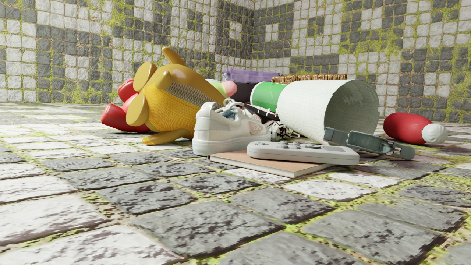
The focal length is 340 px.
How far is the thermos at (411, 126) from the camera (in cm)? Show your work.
Edges: (383, 123), (447, 135)
Actual size across the view ≈ 15.9 cm
Size in pixels = sqrt((447 - 383)^2 + (135 - 123)^2) = 65 px
Depth = focal length * actual size / size in pixels = 340 * 15.9 / 65 = 83.2 cm
